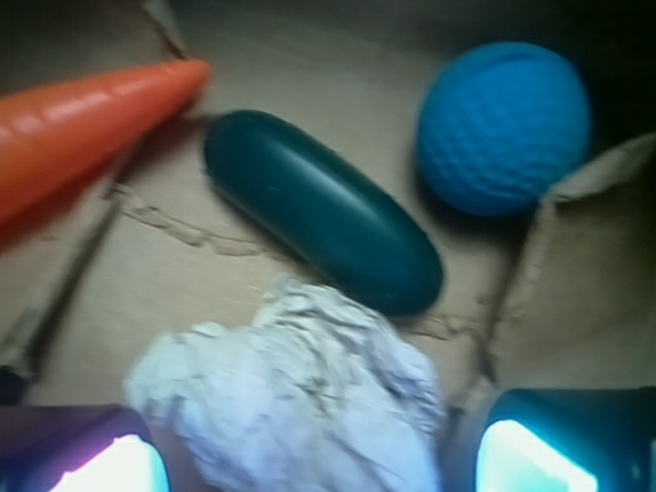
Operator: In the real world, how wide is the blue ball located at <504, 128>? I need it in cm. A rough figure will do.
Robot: Somewhere near 4 cm.
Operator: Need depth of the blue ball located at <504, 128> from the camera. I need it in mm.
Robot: Depth: 83 mm.
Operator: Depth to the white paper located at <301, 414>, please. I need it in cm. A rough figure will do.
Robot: Its depth is about 7 cm.
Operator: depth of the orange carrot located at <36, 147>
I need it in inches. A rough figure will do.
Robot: It's roughly 4 in from the lens.
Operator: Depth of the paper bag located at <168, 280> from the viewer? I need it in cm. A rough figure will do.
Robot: It's about 11 cm away.
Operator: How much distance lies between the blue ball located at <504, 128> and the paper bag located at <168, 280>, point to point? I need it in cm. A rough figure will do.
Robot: Straight line: 9 cm.
